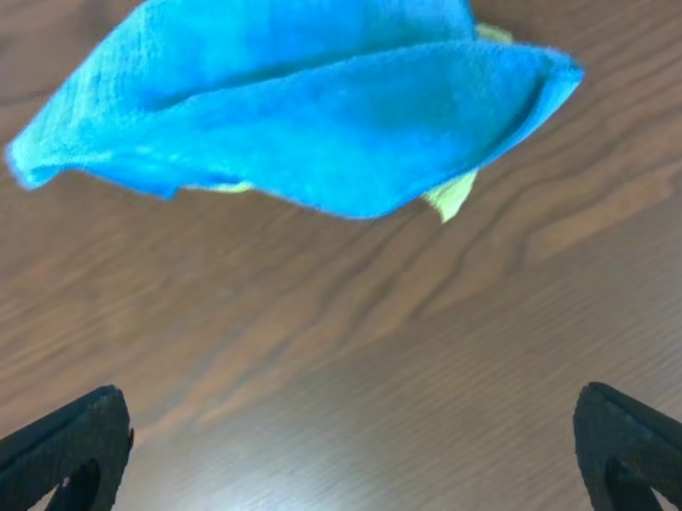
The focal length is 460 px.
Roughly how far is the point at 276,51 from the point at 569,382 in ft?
0.853

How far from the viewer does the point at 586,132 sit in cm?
28.2

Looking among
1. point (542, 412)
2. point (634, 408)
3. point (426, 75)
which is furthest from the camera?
point (542, 412)

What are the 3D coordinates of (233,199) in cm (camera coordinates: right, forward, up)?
(-6.7, 28.8, 3.5)

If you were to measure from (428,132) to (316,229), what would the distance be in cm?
8.7

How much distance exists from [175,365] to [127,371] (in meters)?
0.030

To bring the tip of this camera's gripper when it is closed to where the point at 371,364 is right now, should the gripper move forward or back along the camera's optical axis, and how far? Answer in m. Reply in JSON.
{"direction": "forward", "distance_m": 0.179}

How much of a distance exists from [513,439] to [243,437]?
15.8 cm

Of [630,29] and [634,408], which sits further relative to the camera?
[630,29]

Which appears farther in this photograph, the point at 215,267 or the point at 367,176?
the point at 215,267

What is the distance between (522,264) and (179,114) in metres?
0.210

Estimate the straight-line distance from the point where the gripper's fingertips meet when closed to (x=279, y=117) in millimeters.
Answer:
186

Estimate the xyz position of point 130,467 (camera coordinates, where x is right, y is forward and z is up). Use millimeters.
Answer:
(-126, 275, -127)

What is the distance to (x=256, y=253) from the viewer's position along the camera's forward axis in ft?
0.932

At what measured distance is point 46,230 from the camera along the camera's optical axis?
292mm

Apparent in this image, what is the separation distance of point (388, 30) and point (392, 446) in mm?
243

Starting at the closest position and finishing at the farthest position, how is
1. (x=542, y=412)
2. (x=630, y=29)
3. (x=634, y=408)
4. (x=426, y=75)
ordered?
(x=634, y=408)
(x=426, y=75)
(x=542, y=412)
(x=630, y=29)

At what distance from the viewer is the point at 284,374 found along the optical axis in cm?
27.6

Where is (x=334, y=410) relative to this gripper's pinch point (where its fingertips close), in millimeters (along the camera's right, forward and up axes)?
(-4, 177, -57)

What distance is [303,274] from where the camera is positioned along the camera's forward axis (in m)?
0.281

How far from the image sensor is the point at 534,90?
0.758ft

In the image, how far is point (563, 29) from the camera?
11.45 inches

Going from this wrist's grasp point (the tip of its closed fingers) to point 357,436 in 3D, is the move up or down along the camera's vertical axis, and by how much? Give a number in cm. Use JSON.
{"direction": "down", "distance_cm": 7.2}

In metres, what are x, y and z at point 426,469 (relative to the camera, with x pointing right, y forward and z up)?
(0.050, 0.266, -0.124)

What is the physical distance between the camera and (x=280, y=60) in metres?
0.272

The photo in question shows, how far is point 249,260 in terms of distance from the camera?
28.4 centimetres
